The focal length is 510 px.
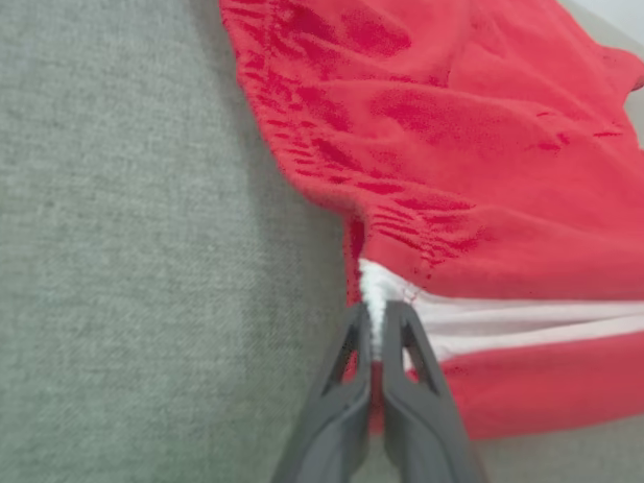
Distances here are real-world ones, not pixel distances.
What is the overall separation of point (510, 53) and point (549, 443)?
0.20m

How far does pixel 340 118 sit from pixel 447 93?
0.146ft

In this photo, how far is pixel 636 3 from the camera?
744 millimetres

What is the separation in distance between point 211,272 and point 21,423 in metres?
0.05

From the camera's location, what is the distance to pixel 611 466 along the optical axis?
0.18 metres

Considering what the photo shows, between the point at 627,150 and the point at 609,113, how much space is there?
3.2cm

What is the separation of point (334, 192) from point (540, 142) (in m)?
0.12

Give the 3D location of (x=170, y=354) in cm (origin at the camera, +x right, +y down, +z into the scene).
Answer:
(-3.5, 2.7, 12.0)

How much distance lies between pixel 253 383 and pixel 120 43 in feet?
0.34

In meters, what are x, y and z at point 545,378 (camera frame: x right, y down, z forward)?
(0.066, 0.040, 0.140)

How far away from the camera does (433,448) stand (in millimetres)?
68

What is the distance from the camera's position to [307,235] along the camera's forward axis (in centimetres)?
15.2

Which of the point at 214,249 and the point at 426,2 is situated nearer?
the point at 214,249

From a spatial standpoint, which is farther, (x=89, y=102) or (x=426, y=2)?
(x=426, y=2)

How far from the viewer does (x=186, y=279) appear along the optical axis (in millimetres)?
129

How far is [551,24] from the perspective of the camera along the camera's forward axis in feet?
0.96

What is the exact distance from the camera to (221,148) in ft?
0.50

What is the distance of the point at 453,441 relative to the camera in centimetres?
6.8

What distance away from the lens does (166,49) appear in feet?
0.53

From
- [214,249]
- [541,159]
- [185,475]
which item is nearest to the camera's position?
[185,475]

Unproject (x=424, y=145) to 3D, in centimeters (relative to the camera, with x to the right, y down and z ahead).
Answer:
(3.6, -3.3, 17.7)

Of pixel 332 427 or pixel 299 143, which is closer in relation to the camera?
pixel 332 427

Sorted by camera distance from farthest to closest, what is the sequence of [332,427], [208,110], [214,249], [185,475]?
[208,110], [214,249], [185,475], [332,427]
